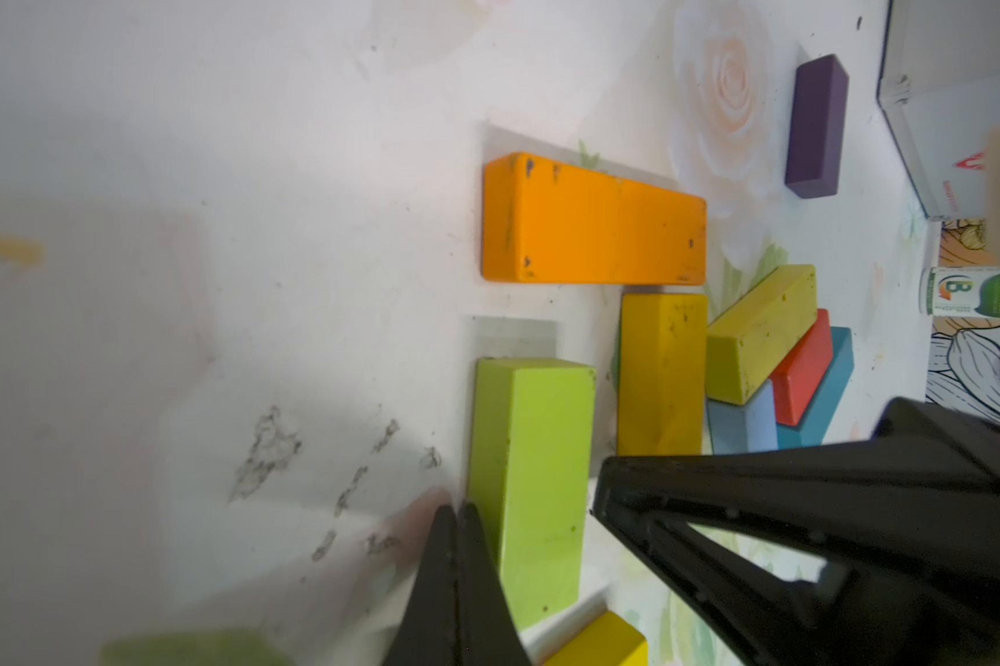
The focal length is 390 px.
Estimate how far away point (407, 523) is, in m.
0.091
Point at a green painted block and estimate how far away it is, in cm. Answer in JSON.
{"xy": [536, 395], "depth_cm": 9.2}
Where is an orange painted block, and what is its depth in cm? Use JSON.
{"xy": [578, 225], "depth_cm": 9.8}
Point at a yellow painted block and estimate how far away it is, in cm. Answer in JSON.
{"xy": [755, 333], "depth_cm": 15.9}
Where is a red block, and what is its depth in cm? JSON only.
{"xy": [797, 376], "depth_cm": 18.6}
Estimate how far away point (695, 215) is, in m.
0.128
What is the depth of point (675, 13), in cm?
14.1
